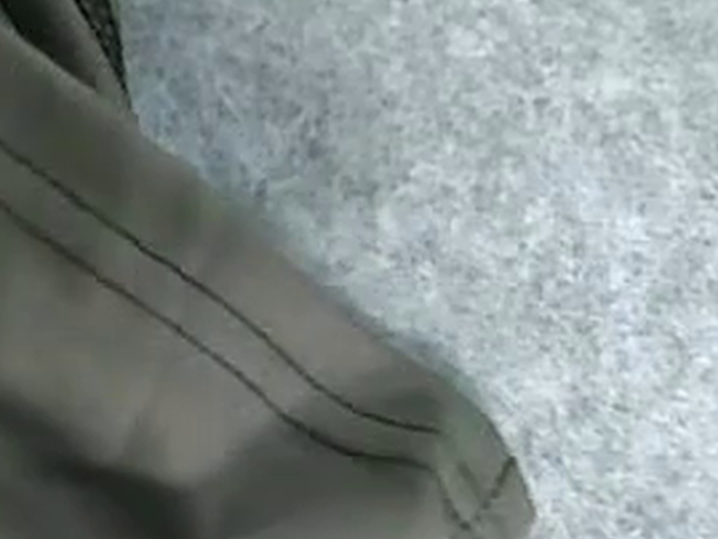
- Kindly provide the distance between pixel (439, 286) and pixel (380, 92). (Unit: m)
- 0.032 meters
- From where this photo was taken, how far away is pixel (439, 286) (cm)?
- 19.8 centimeters
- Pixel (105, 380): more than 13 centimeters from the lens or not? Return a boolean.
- true
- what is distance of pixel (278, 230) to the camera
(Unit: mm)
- 193 millimeters
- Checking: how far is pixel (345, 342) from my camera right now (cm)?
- 18.0 centimeters
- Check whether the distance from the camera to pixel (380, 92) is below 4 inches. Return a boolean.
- false
